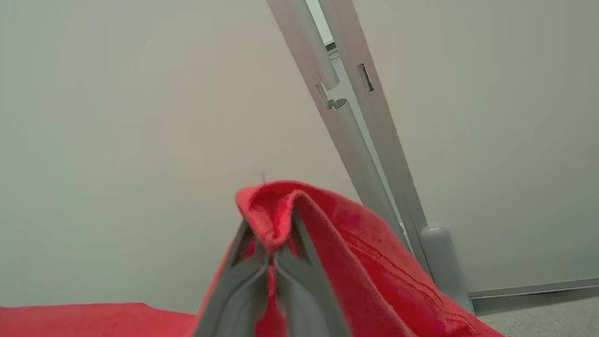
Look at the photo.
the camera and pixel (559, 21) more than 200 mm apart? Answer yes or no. yes
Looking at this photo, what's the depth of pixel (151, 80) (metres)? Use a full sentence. The distance between the lens and pixel (151, 80) is 0.452 m.
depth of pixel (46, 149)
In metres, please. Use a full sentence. Pixel (46, 149) appears at a camera distance of 0.521 m.
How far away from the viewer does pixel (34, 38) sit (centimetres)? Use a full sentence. From the viewpoint of this photo, pixel (34, 38) is 43.6 cm away.
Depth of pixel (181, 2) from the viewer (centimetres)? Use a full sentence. The camera sees pixel (181, 2) at a depth of 40.2 cm.
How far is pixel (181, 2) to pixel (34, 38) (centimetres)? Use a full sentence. The real-world distance between pixel (181, 2) and pixel (34, 38) is approximately 21.8 cm.
